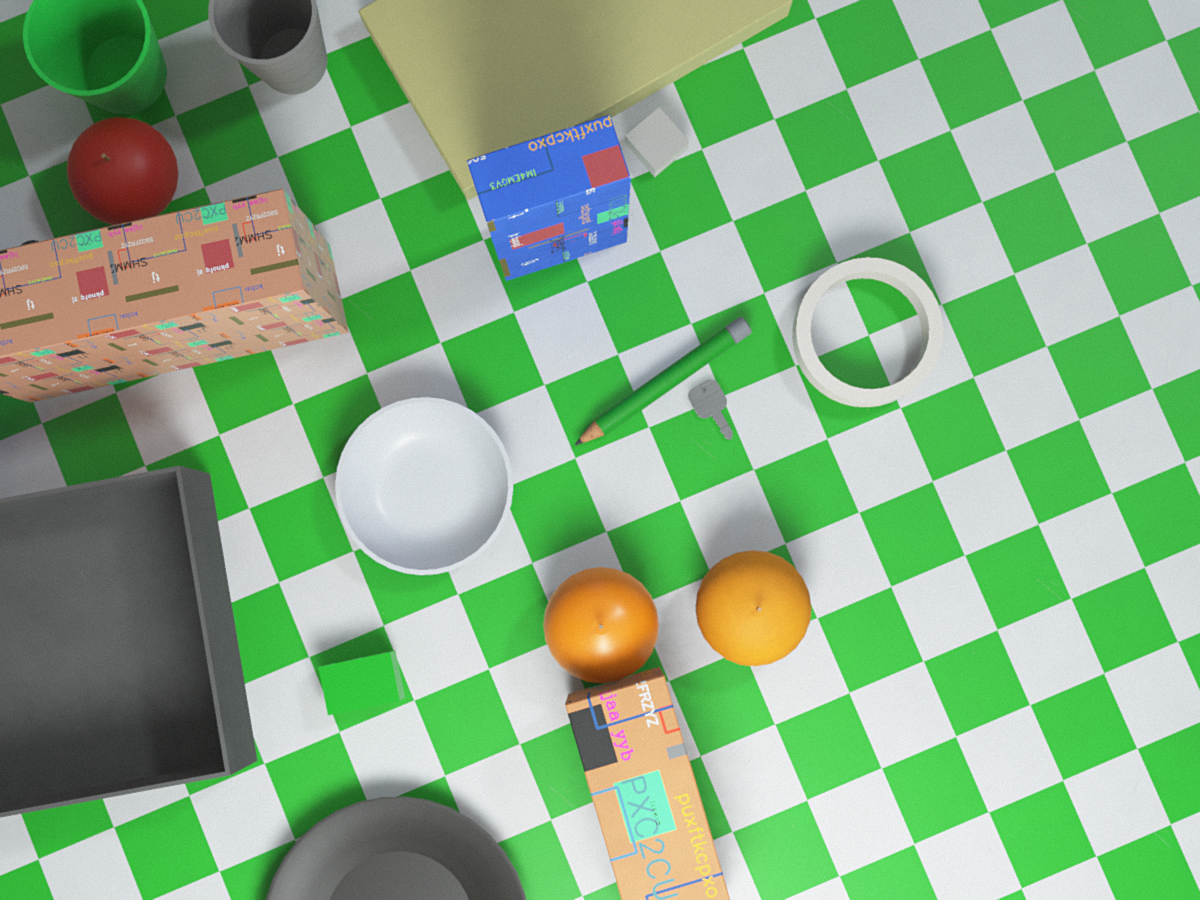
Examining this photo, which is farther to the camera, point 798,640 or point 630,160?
point 630,160

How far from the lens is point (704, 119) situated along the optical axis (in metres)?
1.10

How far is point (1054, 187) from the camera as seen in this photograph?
1.09 m

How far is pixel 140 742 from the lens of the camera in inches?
41.91

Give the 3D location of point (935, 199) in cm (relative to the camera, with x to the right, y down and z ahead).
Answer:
(22.1, -16.5, 109.2)

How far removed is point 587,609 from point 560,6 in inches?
15.32

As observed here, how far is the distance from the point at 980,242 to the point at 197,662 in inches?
22.75

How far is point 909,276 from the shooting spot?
3.491ft

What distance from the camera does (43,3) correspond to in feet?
3.36

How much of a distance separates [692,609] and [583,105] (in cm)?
33.2

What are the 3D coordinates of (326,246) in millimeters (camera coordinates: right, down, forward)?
(-176, -131, 1070)

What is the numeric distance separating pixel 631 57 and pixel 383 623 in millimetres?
399

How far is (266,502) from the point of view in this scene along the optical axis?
3.540 ft

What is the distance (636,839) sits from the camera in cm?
97.3

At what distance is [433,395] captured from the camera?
3.556 ft
